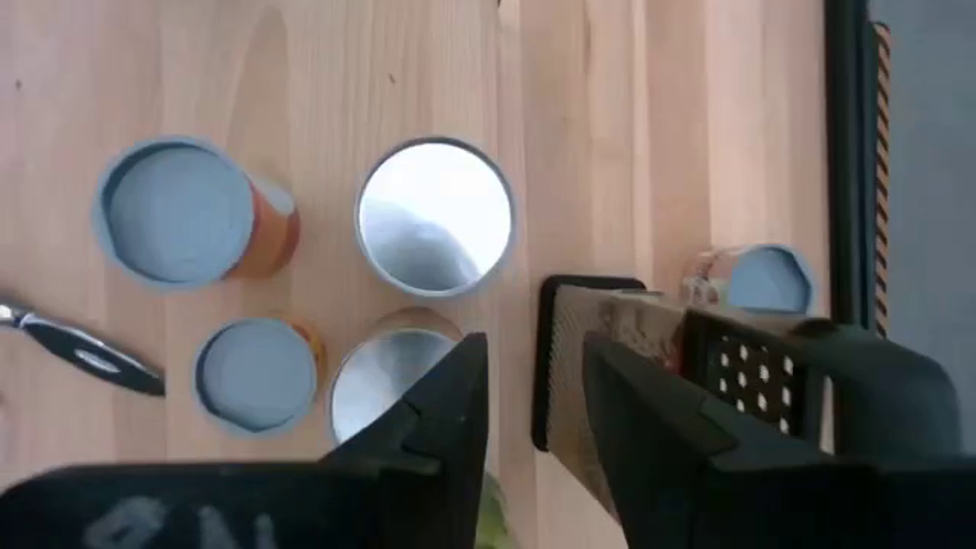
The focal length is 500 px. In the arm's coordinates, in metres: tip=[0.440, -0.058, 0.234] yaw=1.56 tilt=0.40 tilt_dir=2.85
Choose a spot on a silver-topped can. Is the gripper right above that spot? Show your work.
Silver-topped can: pixel (435, 215)
Spot straight below the gripper: (464, 314)
Gap right in the image ≈ -0.021 m
Gap up in the image ≈ 0.047 m
Image right, in the arm's axes = (cos(yaw), sin(yaw)) = (cos(1.56), sin(1.56)) = (0.011, 1.000)
Image up, in the arm's axes = (-sin(yaw), cos(yaw)) = (-1.000, 0.011)
Move = gap right × image right + gap up × image up = -0.021 × (0.011, 1.000) + 0.047 × (-1.000, 0.011) = (-0.047, -0.020) m
Target = tip + move = (0.440, -0.058) + (-0.047, -0.020) = (0.393, -0.078) m
Length of the move = √((-0.047)² + (-0.020)²) = 0.051 m
Lined up (within 0.02 m)? 0.051 ≥ 0.02, so no
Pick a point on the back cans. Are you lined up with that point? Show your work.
Back cans: pixel (769, 281)
Spot straight below the gripper: (464, 314)
Gap right in the image ≈ 0.201 m
Gap up in the image ≈ 0.021 m
Image right, in the arm's axes = (cos(yaw), sin(yaw)) = (cos(1.56), sin(1.56)) = (0.011, 1.000)
Image up, in the arm's axes = (-sin(yaw), cos(yaw)) = (-1.000, 0.011)
Move = gap right × image right + gap up × image up = 0.201 × (0.011, 1.000) + 0.021 × (-1.000, 0.011) = (-0.019, 0.201) m
Target = tip + move = (0.440, -0.058) + (-0.019, 0.201) = (0.421, 0.143) m
Length of the move = √((-0.019)² + 0.201²) = 0.202 m
Lined up (within 0.02 m)? 0.202 ≥ 0.02, so no
